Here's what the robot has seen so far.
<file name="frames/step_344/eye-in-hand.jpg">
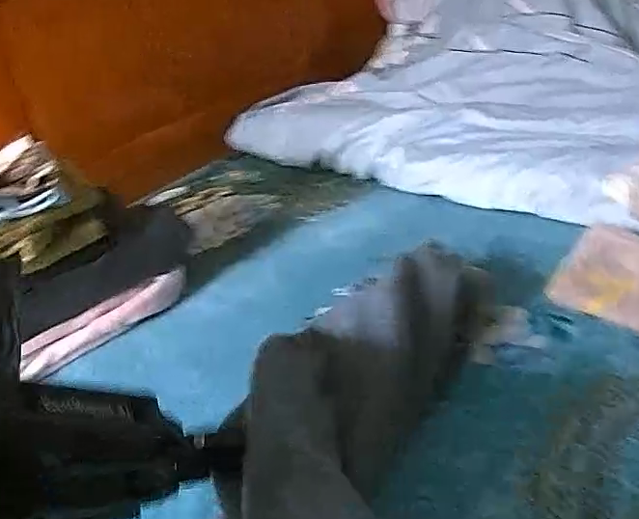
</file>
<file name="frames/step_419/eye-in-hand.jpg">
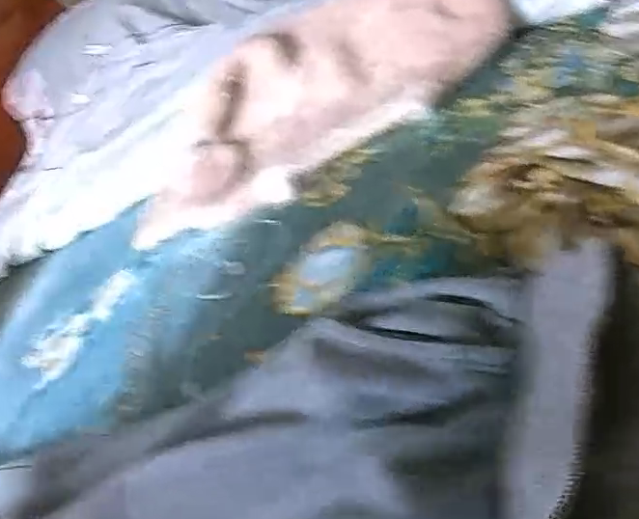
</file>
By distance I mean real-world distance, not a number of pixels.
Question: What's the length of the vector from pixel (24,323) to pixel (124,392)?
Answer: 450 mm

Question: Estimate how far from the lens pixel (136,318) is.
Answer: 508 mm

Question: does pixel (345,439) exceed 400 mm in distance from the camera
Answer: nope

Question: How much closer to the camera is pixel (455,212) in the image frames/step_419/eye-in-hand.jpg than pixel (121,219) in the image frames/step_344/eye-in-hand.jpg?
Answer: 341 mm

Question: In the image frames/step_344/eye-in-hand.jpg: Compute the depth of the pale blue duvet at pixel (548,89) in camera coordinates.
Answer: 836 mm

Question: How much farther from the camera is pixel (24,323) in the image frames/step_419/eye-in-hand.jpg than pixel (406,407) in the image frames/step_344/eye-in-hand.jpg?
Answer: 394 mm

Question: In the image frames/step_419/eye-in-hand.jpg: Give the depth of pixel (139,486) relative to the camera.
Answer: 257 mm

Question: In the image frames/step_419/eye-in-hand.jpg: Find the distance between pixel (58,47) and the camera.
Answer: 1246 mm

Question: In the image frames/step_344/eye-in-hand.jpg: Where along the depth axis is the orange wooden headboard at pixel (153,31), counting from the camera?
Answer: 1128 mm

